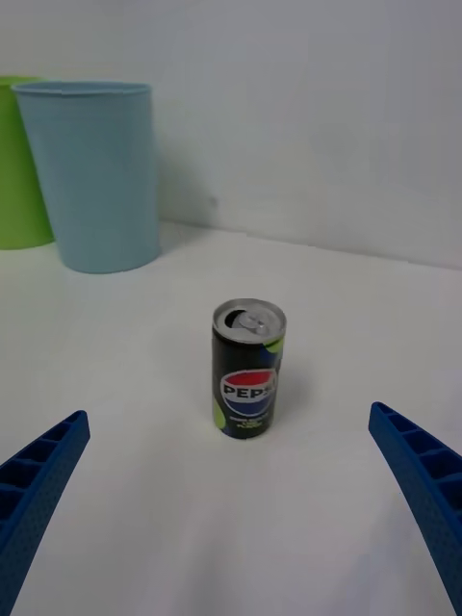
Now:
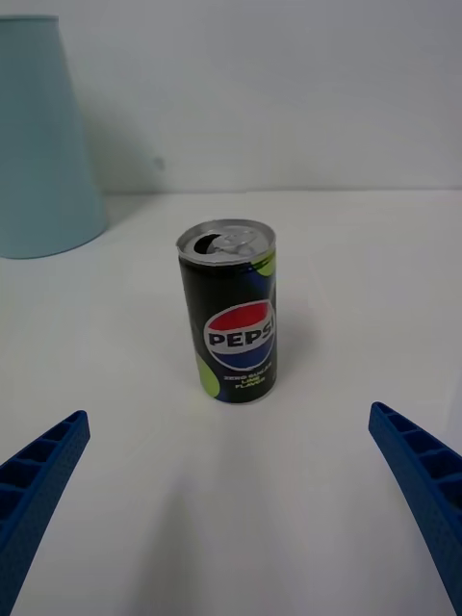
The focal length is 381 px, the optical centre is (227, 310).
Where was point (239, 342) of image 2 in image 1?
[245, 395]
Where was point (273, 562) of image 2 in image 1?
[238, 564]
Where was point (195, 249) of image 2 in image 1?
[225, 322]
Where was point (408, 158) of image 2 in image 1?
[436, 237]
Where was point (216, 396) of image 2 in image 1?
[221, 428]
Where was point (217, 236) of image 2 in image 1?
[242, 311]
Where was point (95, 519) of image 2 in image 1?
[118, 505]
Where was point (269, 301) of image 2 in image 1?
[273, 369]
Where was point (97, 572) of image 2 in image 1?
[114, 542]
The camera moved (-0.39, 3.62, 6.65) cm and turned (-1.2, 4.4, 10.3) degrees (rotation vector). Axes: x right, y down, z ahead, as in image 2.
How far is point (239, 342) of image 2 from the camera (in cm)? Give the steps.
In image 1: (245, 395)
Lens distortion: small
With the camera's turn undone = (245, 395) rotated by (1.2, -4.4, -10.3) degrees = (230, 385)
Shift in y = 385 - 342 = 43 px
Pixels from centre = 385 - 310 = 75 px
Depth = (focal length · move down - pixels from centre · move ahead) / shift = (381 · 3.62 - 75 · 6.65) / 43 = (1379.22 - 498.75) / 43 = 880.47 / 43 = 20.5 cm
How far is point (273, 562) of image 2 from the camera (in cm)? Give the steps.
In image 1: (238, 564)
Lens distortion: small
With the camera's turn undone = (238, 564) rotated by (1.2, -4.4, -10.3) degrees = (253, 548)
Shift in x = 253 - 273 = -20 px
Pixels from centre = 253 - 227 = 26 px
Depth = (focal length · move right - pixels from centre · move ahead) / shift = (381 · (-0.39) - 26 · 6.65) / (-20) = (-148.59 - 172.9) / (-20) = -321.49 / (-20) = 16.1 cm
